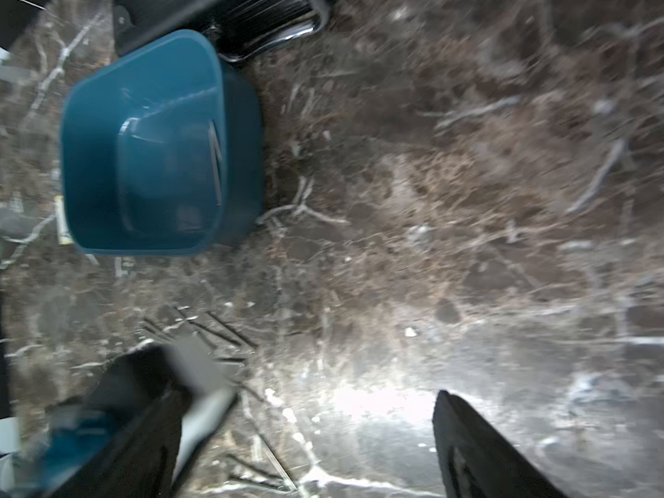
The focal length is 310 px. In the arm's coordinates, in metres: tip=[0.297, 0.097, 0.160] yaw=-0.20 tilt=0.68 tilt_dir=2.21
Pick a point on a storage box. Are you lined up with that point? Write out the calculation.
Storage box: pixel (92, 150)
Where the gripper would land if lowered vertically: (411, 301)
Offset right in the image ≈ -0.350 m
Offset up in the image ≈ 0.129 m
Image right, in the arm's axes = (cos(yaw), sin(yaw)) = (cos(-0.20), sin(-0.20)) = (0.980, -0.199)
Image up, in the arm's axes = (-sin(yaw), cos(yaw)) = (0.199, 0.980)
Move = offset right * image right + offset up * image up = -0.350 * (0.980, -0.199) + 0.129 * (0.199, 0.980) = (-0.317, 0.196) m
Target = tip + move = (0.297, 0.097) + (-0.317, 0.196) = (-0.020, 0.293) m
Distance to move = sqrt((-0.317)^2 + 0.196^2) = 0.373 m
Lined up (within 0.02 m)? 0.373 >= 0.02, so no
